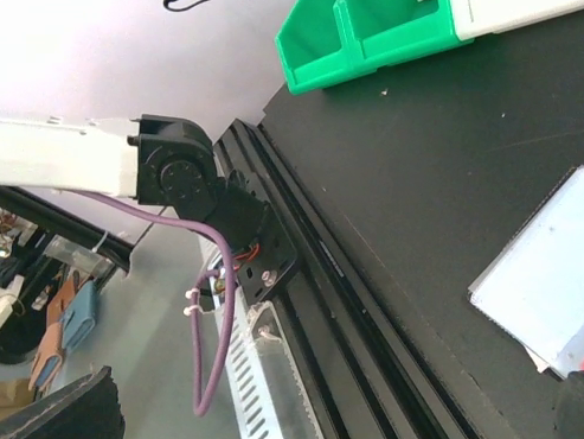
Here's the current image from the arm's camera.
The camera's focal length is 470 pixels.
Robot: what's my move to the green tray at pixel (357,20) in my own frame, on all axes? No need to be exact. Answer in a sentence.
The fingertips will meet the green tray after a gripper-frame move of 0.02 m right, 0.06 m up and 0.42 m forward.
